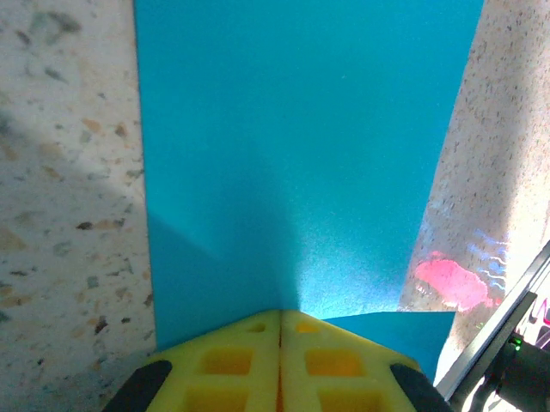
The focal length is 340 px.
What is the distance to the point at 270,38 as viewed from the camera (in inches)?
2.57

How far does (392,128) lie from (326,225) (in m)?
0.037

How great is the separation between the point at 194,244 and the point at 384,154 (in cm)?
6.6

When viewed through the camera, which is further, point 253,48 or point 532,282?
point 532,282

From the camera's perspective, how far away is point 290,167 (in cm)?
7.9

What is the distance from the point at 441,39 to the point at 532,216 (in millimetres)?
255

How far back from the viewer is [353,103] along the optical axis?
0.285ft

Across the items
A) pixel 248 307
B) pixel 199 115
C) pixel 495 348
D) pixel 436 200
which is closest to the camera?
pixel 199 115

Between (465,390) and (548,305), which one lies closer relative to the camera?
(465,390)

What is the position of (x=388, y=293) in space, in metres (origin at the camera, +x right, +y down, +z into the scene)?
(0.045, 0.035, 0.134)

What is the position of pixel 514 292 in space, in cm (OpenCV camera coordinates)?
(24.0, 8.7, 33.2)

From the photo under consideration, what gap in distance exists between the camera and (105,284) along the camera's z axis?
0.058 meters

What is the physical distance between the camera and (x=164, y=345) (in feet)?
0.232

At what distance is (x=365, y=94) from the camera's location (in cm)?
8.9

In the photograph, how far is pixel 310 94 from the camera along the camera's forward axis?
0.077 m

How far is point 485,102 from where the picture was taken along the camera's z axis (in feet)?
0.481

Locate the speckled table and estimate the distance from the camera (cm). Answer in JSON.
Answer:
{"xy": [60, 215], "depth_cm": 5.1}

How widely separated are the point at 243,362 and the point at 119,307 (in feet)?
0.093
